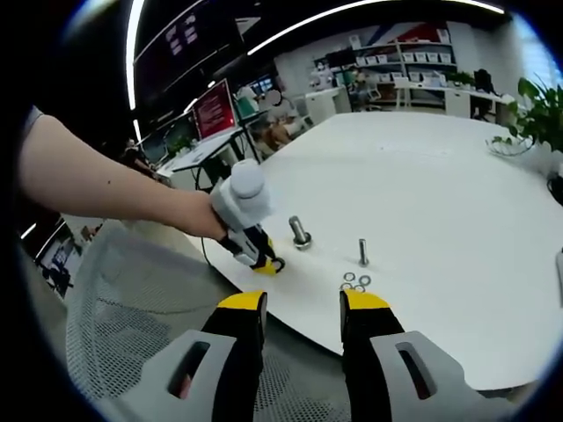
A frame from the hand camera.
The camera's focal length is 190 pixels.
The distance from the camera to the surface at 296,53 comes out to 4.03m.
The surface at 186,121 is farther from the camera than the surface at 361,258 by 3.46m.
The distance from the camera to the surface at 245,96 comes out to 2.22m.
